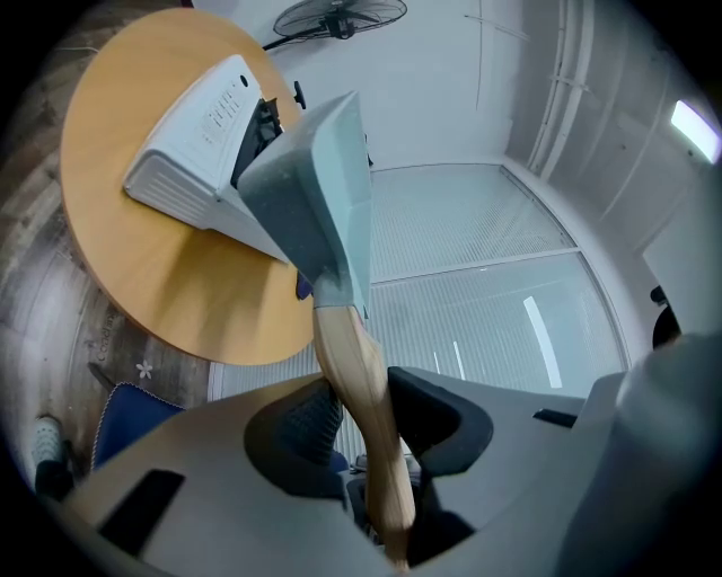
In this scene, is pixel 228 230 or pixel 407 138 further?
pixel 407 138

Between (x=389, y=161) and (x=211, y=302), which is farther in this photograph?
(x=389, y=161)

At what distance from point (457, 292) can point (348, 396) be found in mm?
762

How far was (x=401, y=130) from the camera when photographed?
1162 millimetres

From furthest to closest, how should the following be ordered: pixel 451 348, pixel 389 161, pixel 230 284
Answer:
pixel 389 161 → pixel 451 348 → pixel 230 284

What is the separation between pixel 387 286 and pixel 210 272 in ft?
2.211

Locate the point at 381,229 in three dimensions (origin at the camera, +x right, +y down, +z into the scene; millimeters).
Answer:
(113, -345, 983)

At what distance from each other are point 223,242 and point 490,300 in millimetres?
906

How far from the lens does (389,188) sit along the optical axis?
1.211 metres

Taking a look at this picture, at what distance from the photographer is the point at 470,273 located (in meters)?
0.737

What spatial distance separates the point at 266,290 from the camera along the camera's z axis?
12.18 inches

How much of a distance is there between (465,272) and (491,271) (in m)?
0.141

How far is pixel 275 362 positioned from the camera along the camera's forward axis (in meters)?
0.293

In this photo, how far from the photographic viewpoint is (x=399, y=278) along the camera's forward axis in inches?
30.84

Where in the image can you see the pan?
(320,191)

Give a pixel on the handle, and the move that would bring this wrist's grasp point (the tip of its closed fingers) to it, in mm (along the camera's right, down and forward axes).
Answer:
[355,373], offset (-11, -11, -33)

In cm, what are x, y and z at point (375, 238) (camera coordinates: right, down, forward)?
(7.0, -27.9, 95.0)

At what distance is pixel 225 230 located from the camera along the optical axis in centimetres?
18.6

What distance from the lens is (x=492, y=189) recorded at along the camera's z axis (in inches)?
41.29
